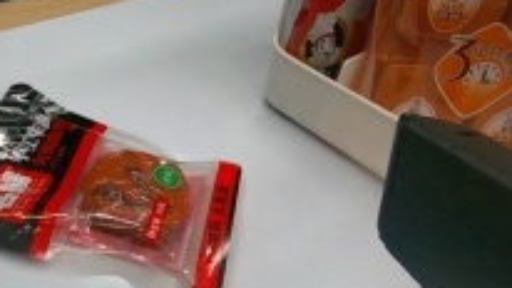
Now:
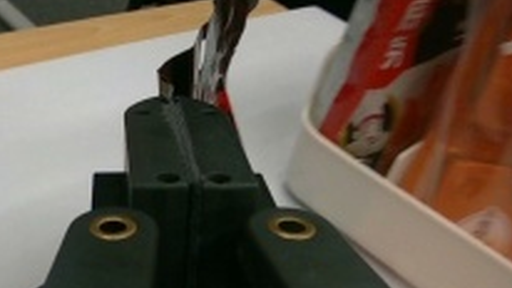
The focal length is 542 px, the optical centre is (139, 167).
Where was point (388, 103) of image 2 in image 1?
[338, 23]
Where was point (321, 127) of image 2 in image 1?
[287, 46]
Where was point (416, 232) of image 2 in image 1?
[358, 119]
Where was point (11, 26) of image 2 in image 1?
[30, 2]
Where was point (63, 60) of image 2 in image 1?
[83, 13]
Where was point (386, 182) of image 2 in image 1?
[334, 82]
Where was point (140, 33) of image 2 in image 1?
out of view
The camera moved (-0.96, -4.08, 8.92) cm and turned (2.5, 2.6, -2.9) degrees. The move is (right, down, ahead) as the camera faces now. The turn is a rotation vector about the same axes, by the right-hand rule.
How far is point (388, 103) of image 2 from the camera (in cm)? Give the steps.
Same point in image 1: (338, 23)
Lens distortion: small
Without the rotation = (338, 23) rotated by (-2.5, -2.6, 2.9) degrees = (315, 59)
Parallax in x = 315 − 388 = -73 px
Pixels from centre = 315 − 139 = 176 px
Depth = (focal length × move right − pixels from centre × move ahead) ÷ parallax = (542 × (-0.96) − 176 × 8.92) ÷ (-73) = (-520.32 − 1569.92) ÷ (-73) = -2090.24 ÷ (-73) = 28.6 cm
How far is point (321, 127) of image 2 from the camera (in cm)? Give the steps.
Same point in image 1: (287, 46)
Lens distortion: small
Without the rotation = (287, 46) rotated by (-2.5, -2.6, 2.9) degrees = (265, 79)
Parallax in x = 265 − 321 = -56 px
Pixels from centre = 265 − 139 = 126 px
Depth = (focal length × move right − pixels from centre × move ahead) ÷ parallax = (542 × (-0.96) − 126 × 8.92) ÷ (-56) = (-520.32 − 1123.92) ÷ (-56) = -1644.24 ÷ (-56) = 29.4 cm
